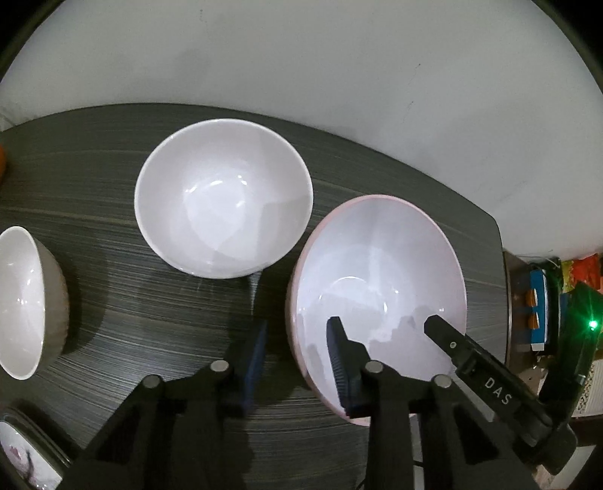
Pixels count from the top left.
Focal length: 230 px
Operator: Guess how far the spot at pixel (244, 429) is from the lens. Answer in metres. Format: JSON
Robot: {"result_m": 0.139}
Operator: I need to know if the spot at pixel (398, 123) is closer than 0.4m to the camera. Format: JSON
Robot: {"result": true}
